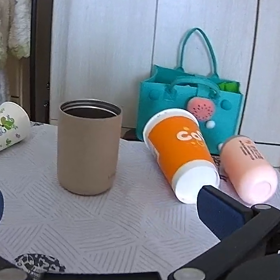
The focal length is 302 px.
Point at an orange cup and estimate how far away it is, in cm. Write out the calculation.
Pixel: (181, 155)
Edge pixels: (159, 168), (205, 142)
Apparent span = √((205 − 159)² + (168 − 142)²) = 53 px
Real span ≈ 7.0 cm
Distance = focal length × real span ÷ apparent span = 302 × 7.0 ÷ 53 = 39.9 cm
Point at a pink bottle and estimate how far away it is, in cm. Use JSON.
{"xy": [249, 169], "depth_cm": 34.8}
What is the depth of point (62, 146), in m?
0.353
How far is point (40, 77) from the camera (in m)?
1.326
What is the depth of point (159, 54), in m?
0.980
